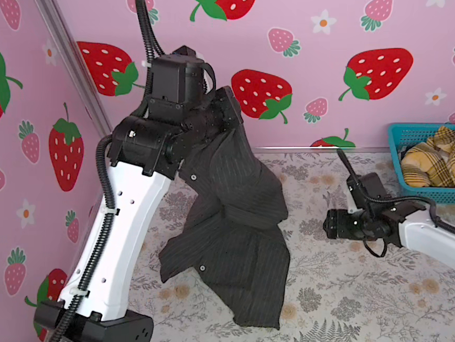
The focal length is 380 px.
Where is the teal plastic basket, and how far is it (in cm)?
(401, 135), 117.3 cm
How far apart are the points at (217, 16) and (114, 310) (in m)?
0.736
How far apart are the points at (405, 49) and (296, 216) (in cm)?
53.2
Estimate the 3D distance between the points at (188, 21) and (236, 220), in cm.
51.4
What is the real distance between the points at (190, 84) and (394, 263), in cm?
71.7
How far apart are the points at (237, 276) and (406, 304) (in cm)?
41.2
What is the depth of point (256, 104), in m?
1.150
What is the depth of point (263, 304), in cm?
90.0
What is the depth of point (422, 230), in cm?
61.7
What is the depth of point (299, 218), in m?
1.070
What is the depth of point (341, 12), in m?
0.935
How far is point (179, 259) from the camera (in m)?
0.898
